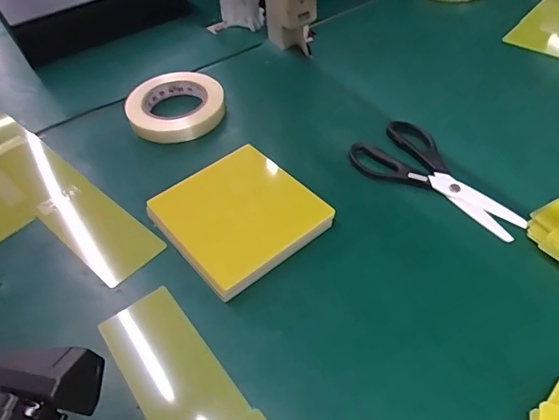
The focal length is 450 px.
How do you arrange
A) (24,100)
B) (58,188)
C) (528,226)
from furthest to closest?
(24,100) > (58,188) > (528,226)

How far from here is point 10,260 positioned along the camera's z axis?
429 mm

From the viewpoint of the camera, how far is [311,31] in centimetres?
67.4

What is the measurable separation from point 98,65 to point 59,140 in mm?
229

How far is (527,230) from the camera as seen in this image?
0.42 metres

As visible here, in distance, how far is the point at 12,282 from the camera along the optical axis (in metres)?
0.42

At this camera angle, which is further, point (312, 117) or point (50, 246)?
point (312, 117)

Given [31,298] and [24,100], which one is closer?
[31,298]

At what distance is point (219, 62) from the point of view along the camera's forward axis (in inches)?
25.64

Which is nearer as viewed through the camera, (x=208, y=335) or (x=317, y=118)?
(x=208, y=335)

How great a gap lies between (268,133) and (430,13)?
0.35 metres

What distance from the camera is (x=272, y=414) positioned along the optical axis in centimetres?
33.2

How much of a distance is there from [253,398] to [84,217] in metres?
0.32

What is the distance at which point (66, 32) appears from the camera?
0.66 metres

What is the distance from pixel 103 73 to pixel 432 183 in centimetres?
56.4

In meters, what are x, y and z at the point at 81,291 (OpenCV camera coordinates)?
(-0.182, 0.075, 0.412)

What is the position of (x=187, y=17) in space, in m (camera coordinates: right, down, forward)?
(-0.149, -0.312, 0.723)

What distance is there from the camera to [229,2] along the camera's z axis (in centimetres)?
71.1

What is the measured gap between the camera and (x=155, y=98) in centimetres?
58.2

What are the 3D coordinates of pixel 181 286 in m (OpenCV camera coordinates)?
(-0.088, 0.069, 0.403)

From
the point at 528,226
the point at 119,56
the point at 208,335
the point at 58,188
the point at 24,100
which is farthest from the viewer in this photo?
the point at 24,100

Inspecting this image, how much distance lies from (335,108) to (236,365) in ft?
1.23

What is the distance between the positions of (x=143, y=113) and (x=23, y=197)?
17.2cm
